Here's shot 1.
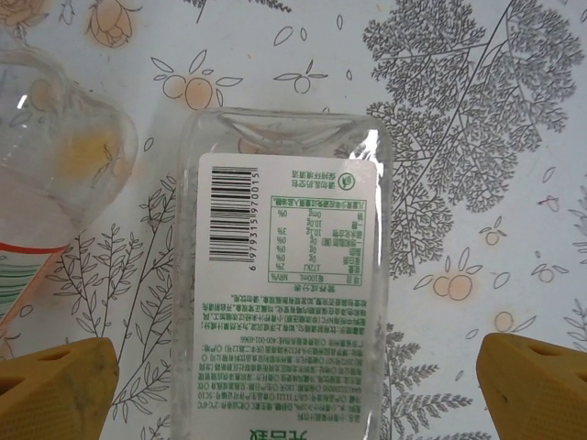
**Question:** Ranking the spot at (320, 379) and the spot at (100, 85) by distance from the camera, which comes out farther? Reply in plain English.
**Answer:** Of the spot at (320, 379) and the spot at (100, 85), the one with the larger depth is the spot at (100, 85).

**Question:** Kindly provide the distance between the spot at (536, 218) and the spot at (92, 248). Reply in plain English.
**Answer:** The distance from the spot at (536, 218) to the spot at (92, 248) is 0.18 m.

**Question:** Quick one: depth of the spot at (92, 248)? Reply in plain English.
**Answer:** In camera coordinates, the spot at (92, 248) has a depth of 0.15 m.

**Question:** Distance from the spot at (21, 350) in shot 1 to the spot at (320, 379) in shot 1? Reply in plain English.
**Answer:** The Euclidean distance from the spot at (320, 379) in shot 1 to the spot at (21, 350) in shot 1 measures 0.12 m.

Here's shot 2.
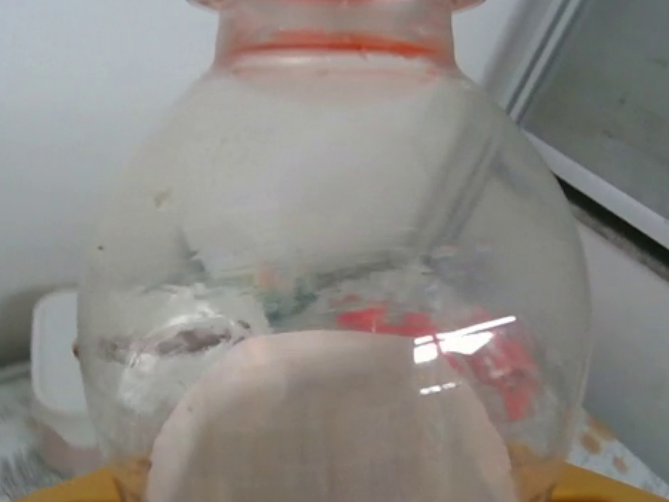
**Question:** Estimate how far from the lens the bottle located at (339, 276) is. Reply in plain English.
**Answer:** The camera is separated from the bottle located at (339, 276) by 0.06 m.

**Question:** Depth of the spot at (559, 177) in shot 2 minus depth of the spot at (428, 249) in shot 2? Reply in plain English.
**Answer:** Depth-wise, the spot at (559, 177) in shot 2 exceeds the spot at (428, 249) in shot 2 by 0.72 m.

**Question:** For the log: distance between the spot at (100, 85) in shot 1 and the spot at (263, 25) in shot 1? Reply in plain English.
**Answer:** The direct distance between the spot at (100, 85) in shot 1 and the spot at (263, 25) in shot 1 works out to 0.07 m.

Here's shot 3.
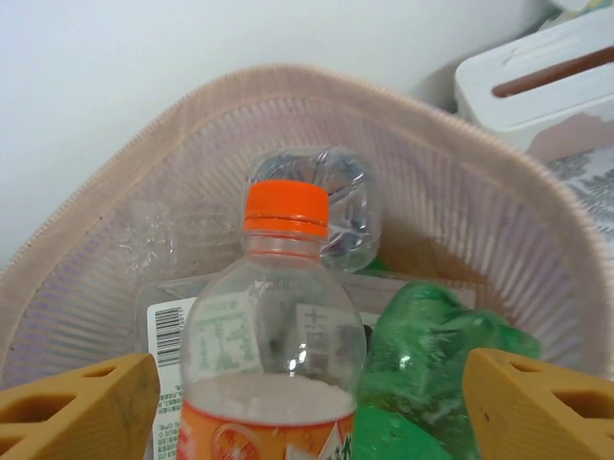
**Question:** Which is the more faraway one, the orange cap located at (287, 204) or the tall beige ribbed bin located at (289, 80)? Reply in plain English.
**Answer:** Between the orange cap located at (287, 204) and the tall beige ribbed bin located at (289, 80), the more distant from the lens is the tall beige ribbed bin.

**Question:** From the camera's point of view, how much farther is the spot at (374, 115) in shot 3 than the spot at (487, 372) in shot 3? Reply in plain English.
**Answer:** Depth-wise, the spot at (374, 115) in shot 3 exceeds the spot at (487, 372) in shot 3 by 0.12 m.

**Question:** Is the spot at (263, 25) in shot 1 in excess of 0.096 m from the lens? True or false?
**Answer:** true

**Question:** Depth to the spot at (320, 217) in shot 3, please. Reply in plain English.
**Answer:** From where the picture was taken, the spot at (320, 217) in shot 3 is about 0.12 m away.

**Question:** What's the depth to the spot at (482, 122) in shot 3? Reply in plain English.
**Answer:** Relative to the camera, the spot at (482, 122) in shot 3 sits at a depth of 0.40 m.

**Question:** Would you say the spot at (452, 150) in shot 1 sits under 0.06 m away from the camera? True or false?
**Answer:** false

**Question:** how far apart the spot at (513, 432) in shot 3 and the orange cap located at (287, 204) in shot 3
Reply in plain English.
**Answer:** From the spot at (513, 432) in shot 3 to the orange cap located at (287, 204) in shot 3 it is 0.08 m.

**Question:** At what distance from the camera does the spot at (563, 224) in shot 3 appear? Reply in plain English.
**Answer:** The camera's distance to the spot at (563, 224) in shot 3 comes out to 0.14 m.

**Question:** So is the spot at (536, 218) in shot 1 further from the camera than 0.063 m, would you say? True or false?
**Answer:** true

